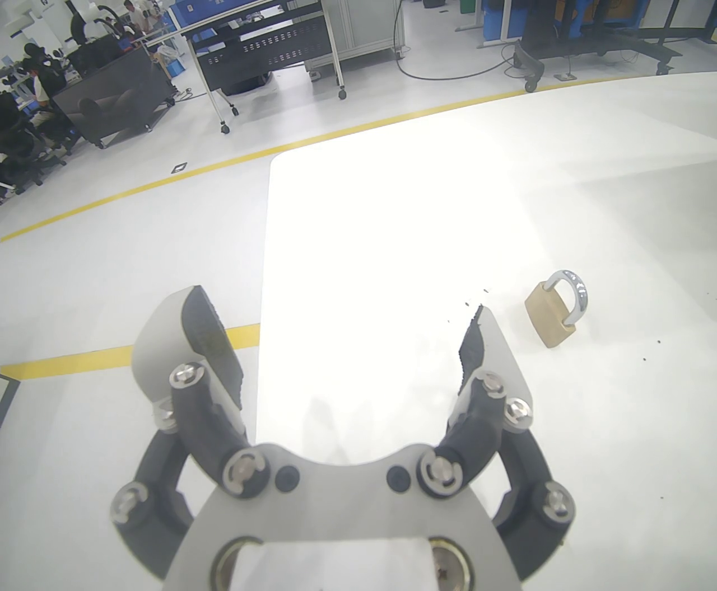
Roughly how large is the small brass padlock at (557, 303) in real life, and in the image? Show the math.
Real size ≈ 4.3 cm
Opposite edges: (542, 281), (575, 330)
Size in pixels = √((575 − 542)² + (330 − 281)²) = 59 px
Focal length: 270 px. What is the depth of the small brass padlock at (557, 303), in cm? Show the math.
Distance = focal length × real size ÷ size in pixels = 270 × 4.3 ÷ 59 = 19.7 cm
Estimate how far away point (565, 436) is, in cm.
18.2
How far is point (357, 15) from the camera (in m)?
2.140
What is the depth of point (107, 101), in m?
2.621
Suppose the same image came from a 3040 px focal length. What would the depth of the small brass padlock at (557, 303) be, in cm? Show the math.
Distance = focal length × real size ÷ size in pixels = 3040 × 4.3 ÷ 59 = 221.6 cm
